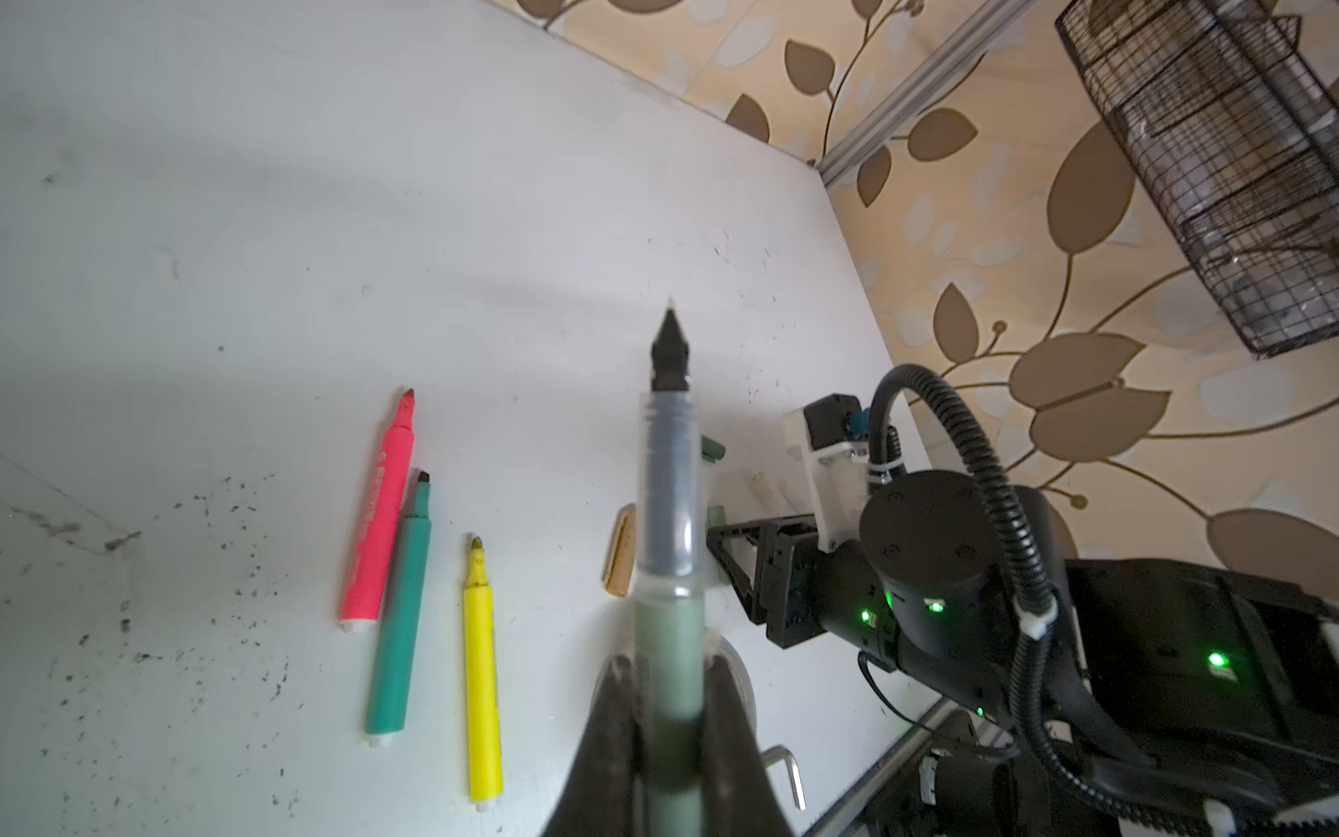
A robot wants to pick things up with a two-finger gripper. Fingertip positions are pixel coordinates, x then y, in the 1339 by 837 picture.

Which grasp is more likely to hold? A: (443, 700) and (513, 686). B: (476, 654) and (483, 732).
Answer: A

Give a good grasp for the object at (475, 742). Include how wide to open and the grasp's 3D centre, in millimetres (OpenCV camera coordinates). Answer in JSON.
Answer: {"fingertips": [[441, 671], [511, 653]], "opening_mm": 36, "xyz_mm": [-102, 122, 250]}

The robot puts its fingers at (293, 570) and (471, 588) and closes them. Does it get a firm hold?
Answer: No

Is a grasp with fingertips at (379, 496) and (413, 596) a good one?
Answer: No

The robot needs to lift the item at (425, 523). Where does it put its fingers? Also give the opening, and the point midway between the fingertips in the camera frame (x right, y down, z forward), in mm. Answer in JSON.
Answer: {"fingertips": [[337, 540], [448, 550]], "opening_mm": 53, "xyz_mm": [-144, 63, 246]}

